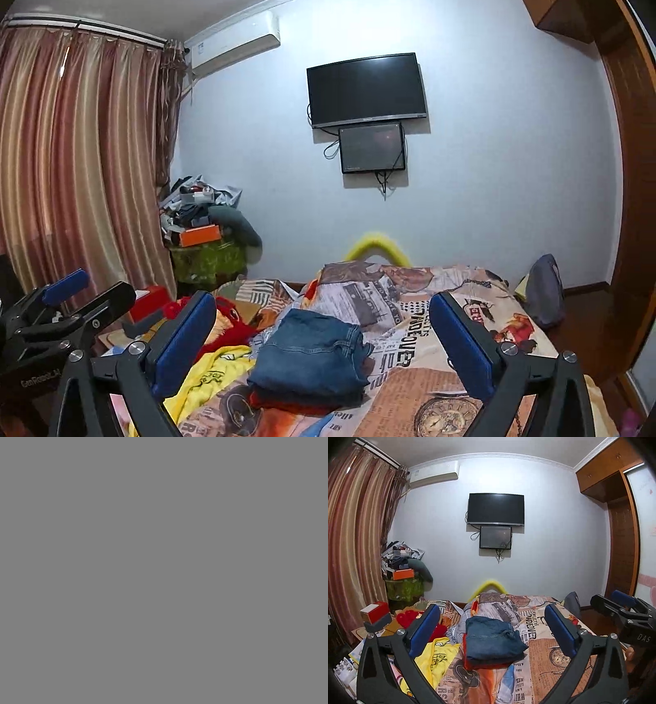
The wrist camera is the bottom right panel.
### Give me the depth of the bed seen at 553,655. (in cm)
39.3

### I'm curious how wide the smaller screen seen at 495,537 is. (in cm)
40.7

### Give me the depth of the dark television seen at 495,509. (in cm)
149.7

